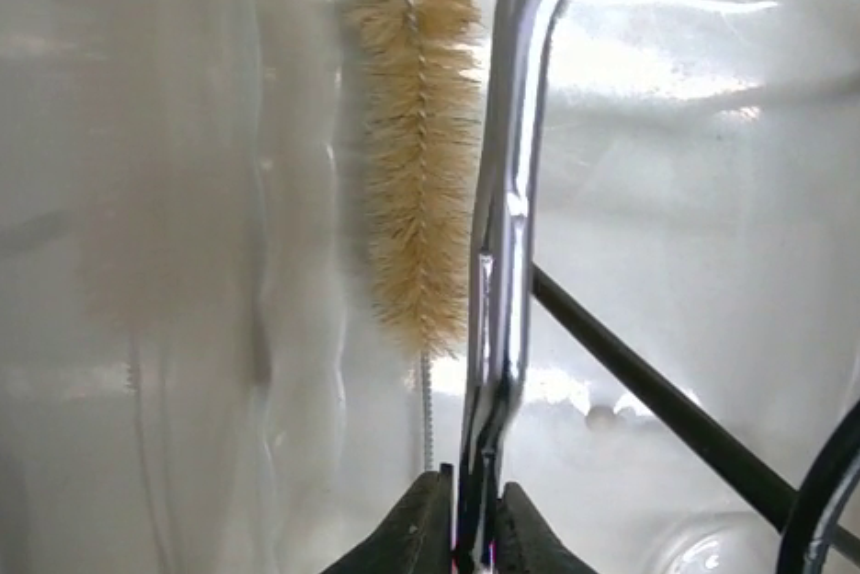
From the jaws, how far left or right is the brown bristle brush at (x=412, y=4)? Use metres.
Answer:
0.013 m left, approximately.
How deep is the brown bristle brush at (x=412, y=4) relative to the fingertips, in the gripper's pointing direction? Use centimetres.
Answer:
9.0 cm forward.
